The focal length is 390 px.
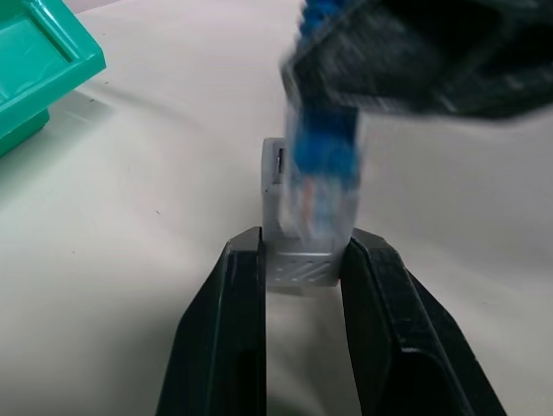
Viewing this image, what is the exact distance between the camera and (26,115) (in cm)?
11.3

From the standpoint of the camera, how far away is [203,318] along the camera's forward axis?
6.6cm

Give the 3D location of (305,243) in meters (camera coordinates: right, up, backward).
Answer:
(0.006, -0.008, -0.085)

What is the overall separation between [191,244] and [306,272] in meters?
0.04

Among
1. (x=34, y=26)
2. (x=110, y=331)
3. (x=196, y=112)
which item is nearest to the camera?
(x=110, y=331)

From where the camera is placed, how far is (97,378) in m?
0.09

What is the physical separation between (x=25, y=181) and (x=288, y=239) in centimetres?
10.4

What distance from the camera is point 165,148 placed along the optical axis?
152 millimetres

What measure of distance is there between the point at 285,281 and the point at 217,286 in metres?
0.03

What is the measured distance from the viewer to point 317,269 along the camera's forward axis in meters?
0.09

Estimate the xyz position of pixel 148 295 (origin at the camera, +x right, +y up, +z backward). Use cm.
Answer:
(-3.5, -2.4, -10.5)

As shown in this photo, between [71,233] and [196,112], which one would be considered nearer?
[71,233]

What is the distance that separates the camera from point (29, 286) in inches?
4.10

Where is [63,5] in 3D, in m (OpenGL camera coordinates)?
(-0.076, 0.072, -0.137)

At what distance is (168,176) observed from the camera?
140 mm

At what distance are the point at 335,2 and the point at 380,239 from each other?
47 millimetres

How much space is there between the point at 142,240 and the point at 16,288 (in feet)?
0.12

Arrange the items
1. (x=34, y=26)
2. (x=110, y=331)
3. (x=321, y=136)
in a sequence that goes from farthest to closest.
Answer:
1. (x=34, y=26)
2. (x=110, y=331)
3. (x=321, y=136)

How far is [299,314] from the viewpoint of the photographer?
0.323 feet

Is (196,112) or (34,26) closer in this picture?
(34,26)

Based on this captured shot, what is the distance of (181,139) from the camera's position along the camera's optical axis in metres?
0.16

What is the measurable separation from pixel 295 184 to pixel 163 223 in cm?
6.3

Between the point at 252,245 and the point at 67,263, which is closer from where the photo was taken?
the point at 252,245
